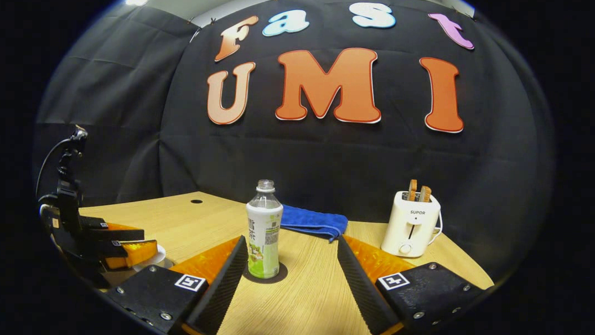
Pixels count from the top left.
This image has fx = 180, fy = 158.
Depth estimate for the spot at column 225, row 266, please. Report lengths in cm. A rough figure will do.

9 cm

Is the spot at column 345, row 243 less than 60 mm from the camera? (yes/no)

no

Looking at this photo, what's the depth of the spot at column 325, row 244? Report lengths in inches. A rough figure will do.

17 in

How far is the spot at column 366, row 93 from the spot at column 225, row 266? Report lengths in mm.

562 mm

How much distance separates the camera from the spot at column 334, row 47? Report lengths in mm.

486 mm

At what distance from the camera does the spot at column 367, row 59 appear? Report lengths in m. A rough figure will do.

0.45 m

